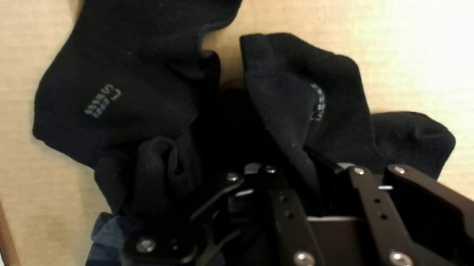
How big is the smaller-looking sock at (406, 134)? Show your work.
True span ≈ 5.3 cm
Edges: (371, 117), (448, 156)
Span in pixels = √((448 − 371)² + (156 − 117)²) = 86 px
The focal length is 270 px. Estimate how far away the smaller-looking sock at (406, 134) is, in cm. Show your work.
Distance from the camera = focal length × true span / span in pixels = 270 × 5.3 / 86 = 16.6 cm
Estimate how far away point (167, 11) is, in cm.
14.7
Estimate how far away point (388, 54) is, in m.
0.162
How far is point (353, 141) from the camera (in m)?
0.164
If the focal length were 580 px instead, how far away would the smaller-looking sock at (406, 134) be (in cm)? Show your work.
Distance from the camera = focal length × true span / span in pixels = 580 × 5.3 / 86 = 35.7 cm
